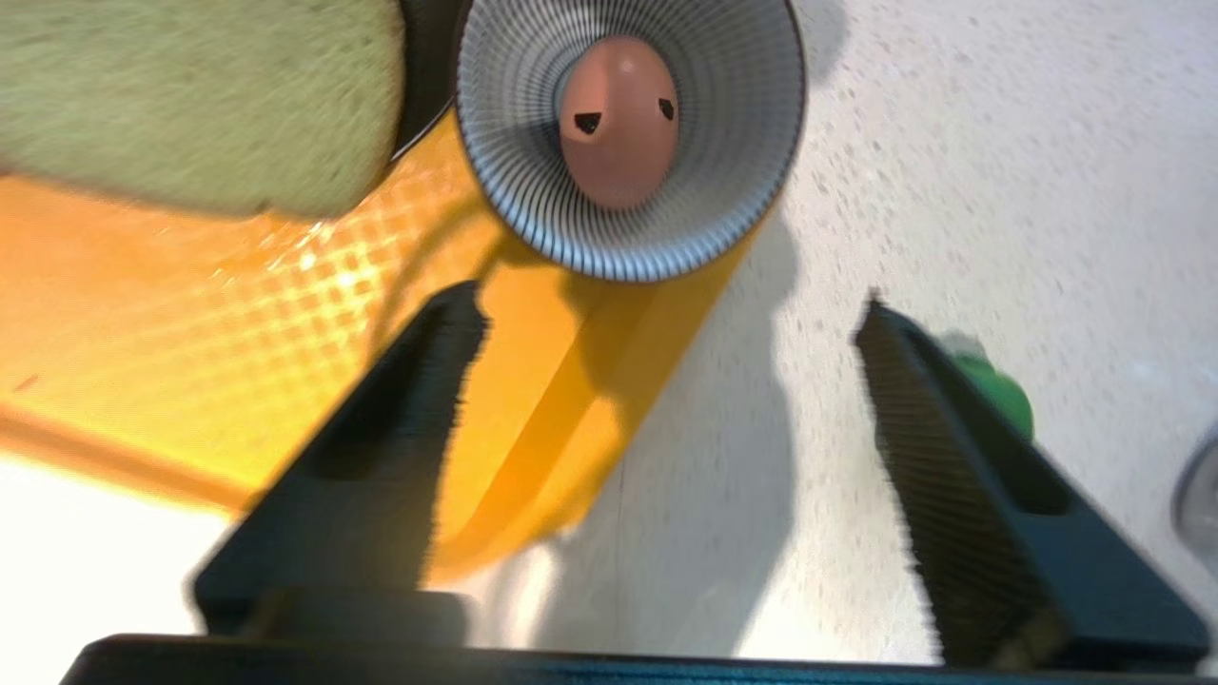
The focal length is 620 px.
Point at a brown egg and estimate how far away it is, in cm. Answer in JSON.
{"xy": [619, 96], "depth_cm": 20.3}
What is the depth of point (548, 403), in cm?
27.9
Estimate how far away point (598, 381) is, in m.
0.262
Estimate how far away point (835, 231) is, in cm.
28.9
